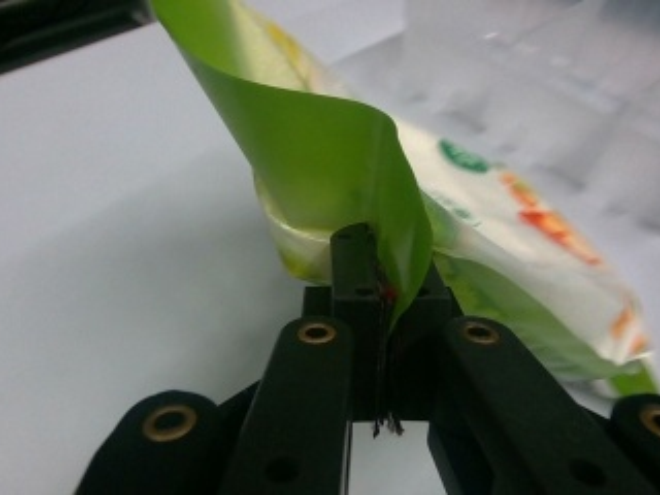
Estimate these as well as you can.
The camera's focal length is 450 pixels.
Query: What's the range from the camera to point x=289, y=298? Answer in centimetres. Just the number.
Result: 21.4
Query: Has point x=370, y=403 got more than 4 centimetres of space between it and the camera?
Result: yes
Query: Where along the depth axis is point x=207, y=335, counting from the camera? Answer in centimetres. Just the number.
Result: 20.0
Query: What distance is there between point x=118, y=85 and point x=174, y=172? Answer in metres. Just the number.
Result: 0.108
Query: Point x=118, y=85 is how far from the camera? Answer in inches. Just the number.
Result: 12.6
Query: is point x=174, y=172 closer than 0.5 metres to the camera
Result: yes
